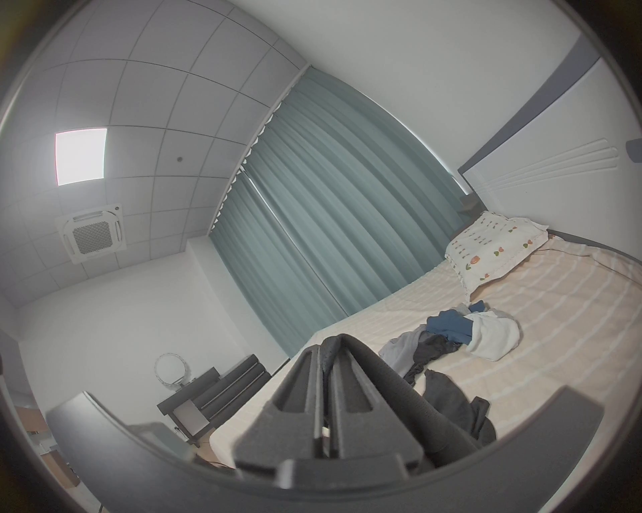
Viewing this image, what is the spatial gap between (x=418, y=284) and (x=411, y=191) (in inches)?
32.46

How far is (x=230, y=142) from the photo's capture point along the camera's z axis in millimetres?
1817

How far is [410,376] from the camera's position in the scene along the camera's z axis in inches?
17.24

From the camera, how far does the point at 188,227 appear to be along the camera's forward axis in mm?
2558

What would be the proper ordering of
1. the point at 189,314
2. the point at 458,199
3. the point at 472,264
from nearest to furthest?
the point at 472,264, the point at 458,199, the point at 189,314

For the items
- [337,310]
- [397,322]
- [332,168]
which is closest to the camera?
[397,322]

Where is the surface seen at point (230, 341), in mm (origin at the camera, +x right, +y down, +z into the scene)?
(-1568, 1475, 2629)

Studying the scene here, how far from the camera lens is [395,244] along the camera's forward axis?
1.556 meters

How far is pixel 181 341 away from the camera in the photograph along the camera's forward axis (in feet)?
6.910

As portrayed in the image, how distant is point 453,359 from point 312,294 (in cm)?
185.2

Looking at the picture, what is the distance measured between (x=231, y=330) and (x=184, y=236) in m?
1.878

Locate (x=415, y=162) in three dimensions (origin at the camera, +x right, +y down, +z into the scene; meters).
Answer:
(0.843, -0.828, 1.297)

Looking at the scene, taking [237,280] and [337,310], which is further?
[237,280]

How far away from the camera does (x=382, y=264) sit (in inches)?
65.29

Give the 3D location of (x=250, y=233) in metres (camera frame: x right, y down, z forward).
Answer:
(-1.036, -0.348, 2.462)

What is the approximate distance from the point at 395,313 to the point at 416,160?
129.3cm

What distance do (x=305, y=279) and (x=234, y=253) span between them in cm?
148.4

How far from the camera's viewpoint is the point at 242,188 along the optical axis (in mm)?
2346

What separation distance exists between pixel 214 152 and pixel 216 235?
64.21 inches

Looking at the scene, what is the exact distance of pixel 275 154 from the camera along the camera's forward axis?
1.942m

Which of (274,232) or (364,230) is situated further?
(274,232)

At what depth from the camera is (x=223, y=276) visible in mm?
2890
